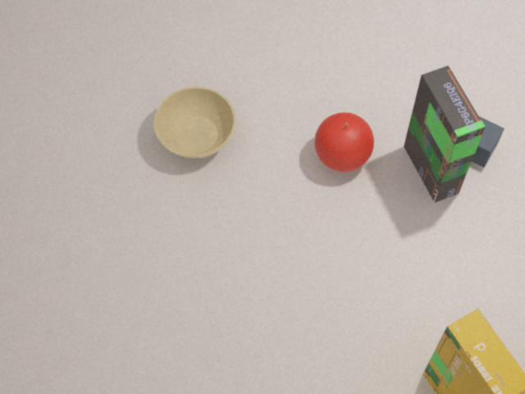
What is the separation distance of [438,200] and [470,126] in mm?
171

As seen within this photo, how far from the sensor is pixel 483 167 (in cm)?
124.9

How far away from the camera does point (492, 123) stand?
1231 millimetres

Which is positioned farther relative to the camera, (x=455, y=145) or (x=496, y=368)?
(x=455, y=145)

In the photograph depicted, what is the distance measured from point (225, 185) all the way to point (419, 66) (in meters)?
0.331

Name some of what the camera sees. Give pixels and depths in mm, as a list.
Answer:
- box (442, 133): 1112 mm

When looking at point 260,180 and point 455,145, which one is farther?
point 260,180

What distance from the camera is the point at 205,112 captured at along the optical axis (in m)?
1.286

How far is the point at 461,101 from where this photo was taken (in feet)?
3.589

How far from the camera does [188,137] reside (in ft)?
4.175

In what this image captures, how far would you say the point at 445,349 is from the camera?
1004mm

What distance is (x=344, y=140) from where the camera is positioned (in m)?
1.191

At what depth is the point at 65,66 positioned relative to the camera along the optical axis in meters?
1.333

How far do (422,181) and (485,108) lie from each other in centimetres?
14.9

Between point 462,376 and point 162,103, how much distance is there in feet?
1.775

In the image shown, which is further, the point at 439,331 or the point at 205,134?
the point at 205,134

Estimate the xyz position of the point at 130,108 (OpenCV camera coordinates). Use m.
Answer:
(-0.185, -0.123, 1.299)

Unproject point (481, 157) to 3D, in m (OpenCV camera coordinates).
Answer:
(0.291, -0.053, 1.232)
